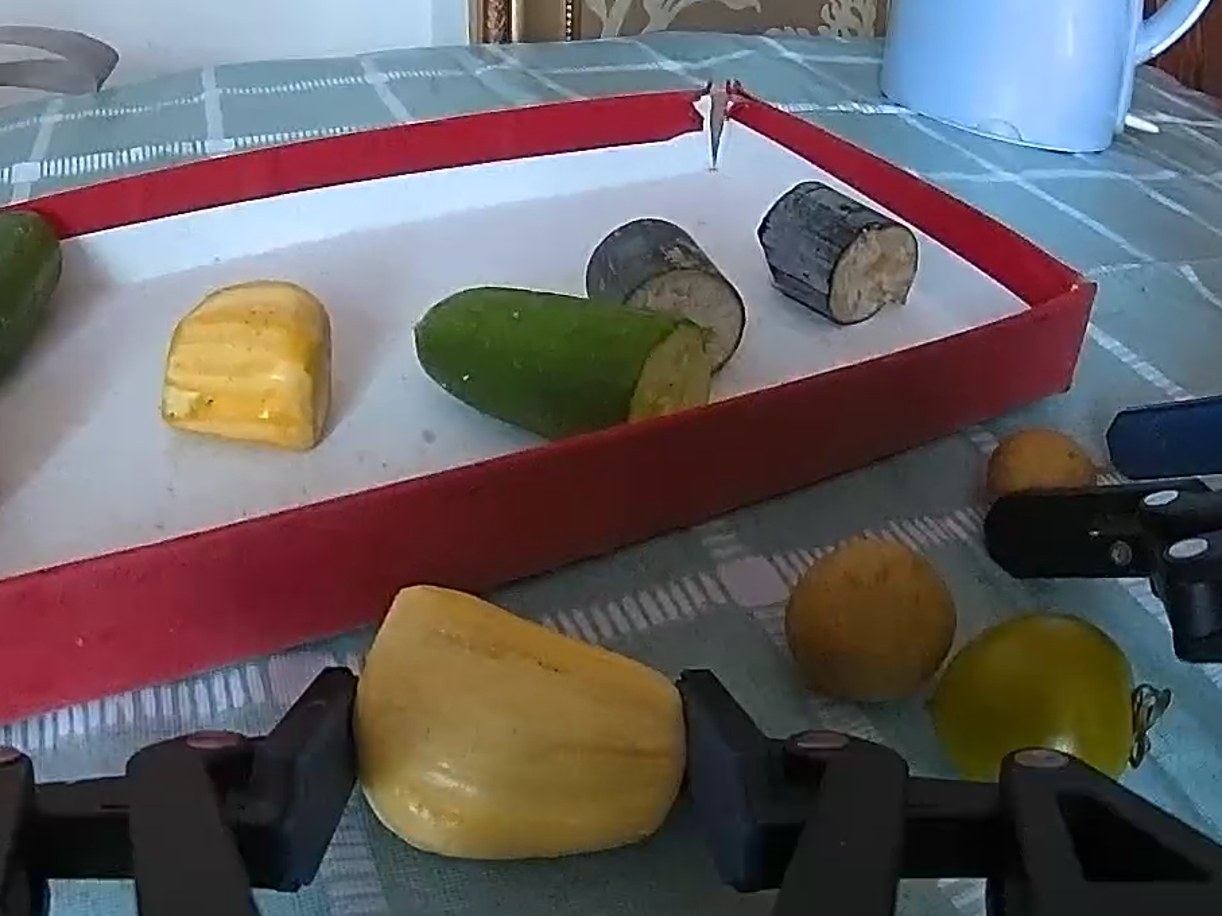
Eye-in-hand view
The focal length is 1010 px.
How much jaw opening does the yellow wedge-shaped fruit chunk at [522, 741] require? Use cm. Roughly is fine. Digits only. 5
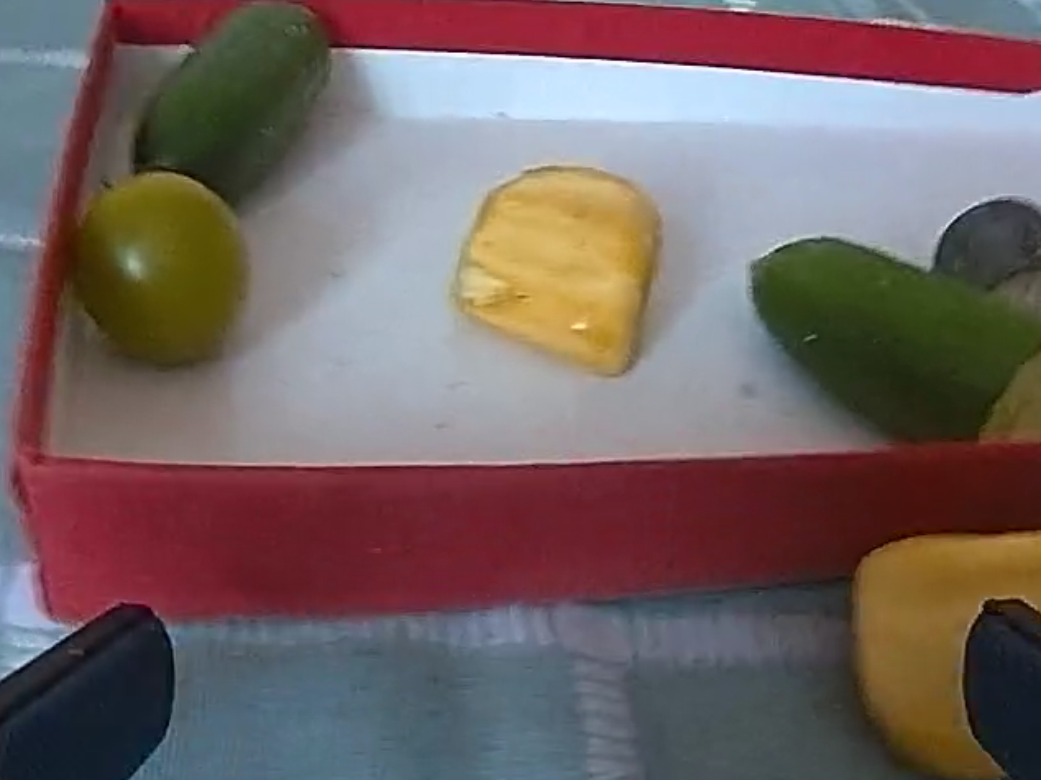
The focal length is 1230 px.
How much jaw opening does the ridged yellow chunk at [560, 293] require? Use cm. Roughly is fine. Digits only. 4
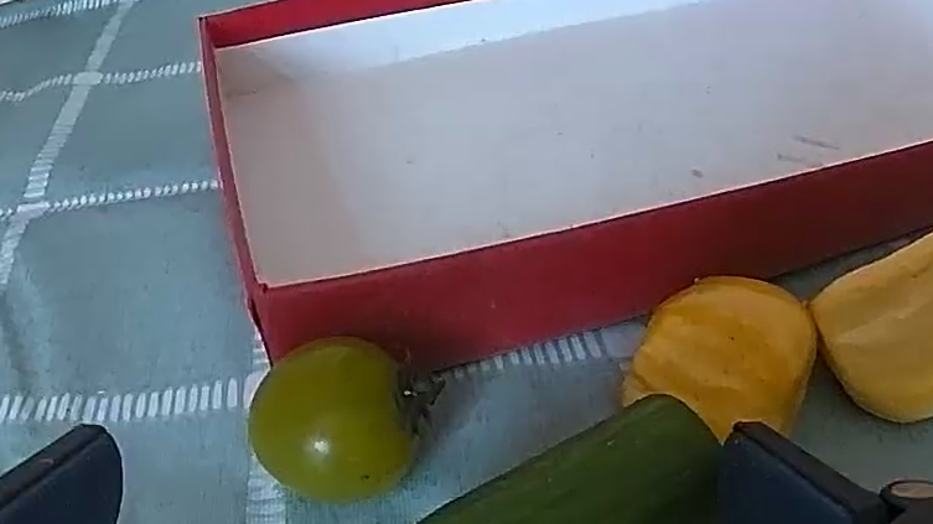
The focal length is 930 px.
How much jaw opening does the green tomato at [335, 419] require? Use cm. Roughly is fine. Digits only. 3
